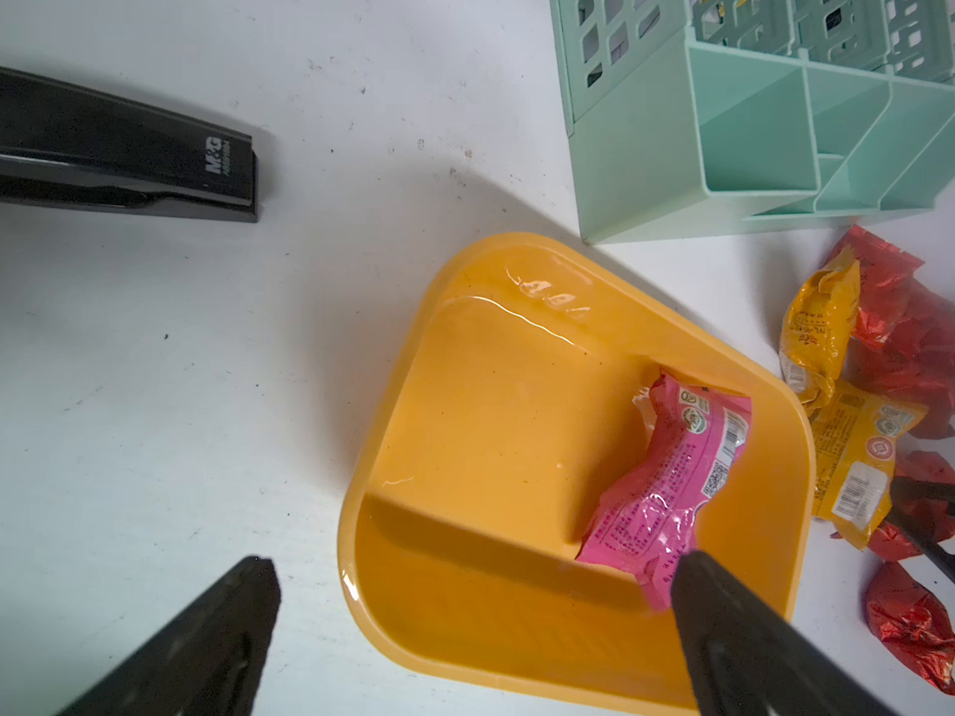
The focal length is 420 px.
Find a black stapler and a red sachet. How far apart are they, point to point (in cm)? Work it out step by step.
Black stapler: at (31, 140), depth ≈ 13.6 cm
Red sachet: at (905, 612), depth ≈ 32.4 cm
Difference across the image ≈ 54.1 cm
Depth difference = 32.4 - 13.6 = 18.8 cm
Distance = sqrt(difference across the image^2 + depth difference^2) = sqrt(54.1^2 + 18.8^2) = 57.3 cm
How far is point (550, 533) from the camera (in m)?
0.241
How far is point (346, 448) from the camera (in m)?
0.205
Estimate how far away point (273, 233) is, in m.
0.197
